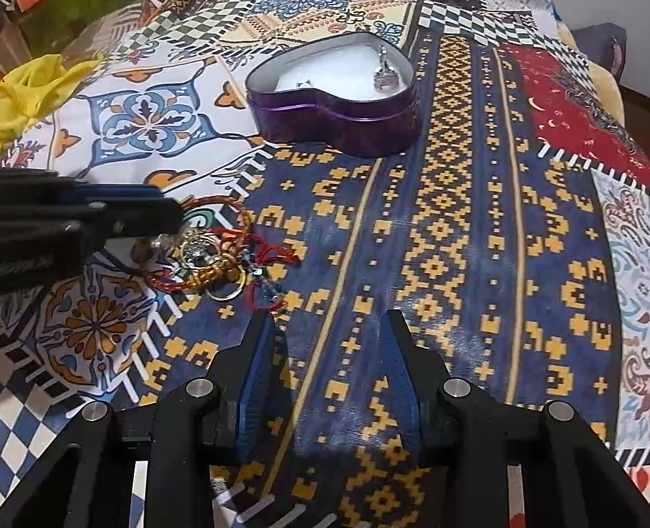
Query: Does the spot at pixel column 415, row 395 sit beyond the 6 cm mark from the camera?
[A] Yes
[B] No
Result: A
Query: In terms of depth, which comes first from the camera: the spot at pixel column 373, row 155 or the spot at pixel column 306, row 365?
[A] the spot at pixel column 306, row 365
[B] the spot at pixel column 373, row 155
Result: A
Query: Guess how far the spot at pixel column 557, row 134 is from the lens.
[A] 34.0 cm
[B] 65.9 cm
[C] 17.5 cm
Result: C
